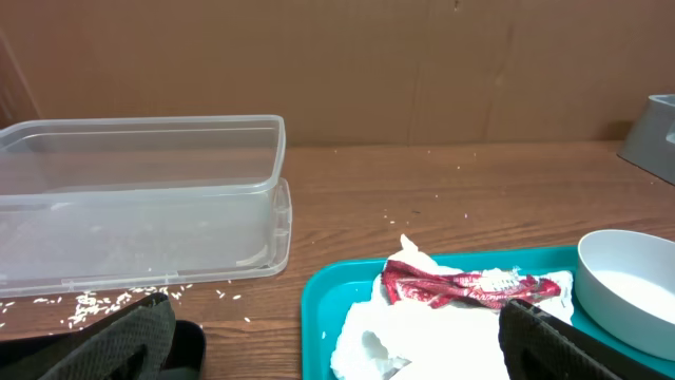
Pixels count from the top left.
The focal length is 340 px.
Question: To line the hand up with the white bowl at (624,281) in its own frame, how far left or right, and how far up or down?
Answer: Right by 27.5 centimeters, then down by 14.9 centimeters

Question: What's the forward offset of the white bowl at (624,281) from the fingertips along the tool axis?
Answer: 18.4 centimeters

